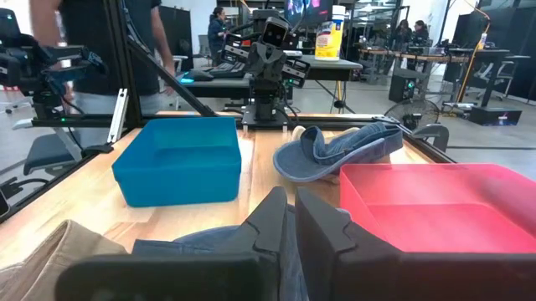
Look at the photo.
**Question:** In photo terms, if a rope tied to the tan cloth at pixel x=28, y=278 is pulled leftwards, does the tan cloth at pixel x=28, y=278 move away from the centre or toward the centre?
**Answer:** away from the centre

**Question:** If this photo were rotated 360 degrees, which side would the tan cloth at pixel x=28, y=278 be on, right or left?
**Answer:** left

